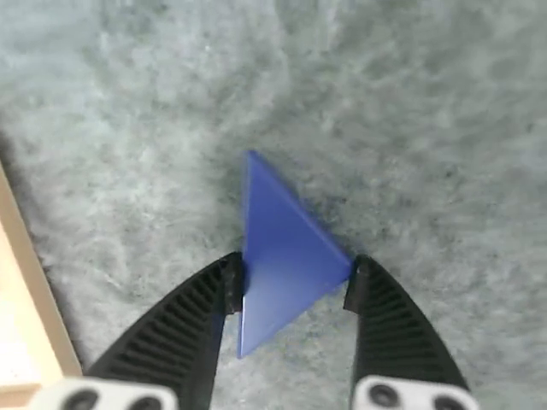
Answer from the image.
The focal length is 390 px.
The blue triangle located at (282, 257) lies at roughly 11.5 centimeters from the camera.
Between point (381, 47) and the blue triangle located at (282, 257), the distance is 6.4 centimeters.
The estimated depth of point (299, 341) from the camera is 13.3 centimeters.
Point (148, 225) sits 12.5 centimeters from the camera.
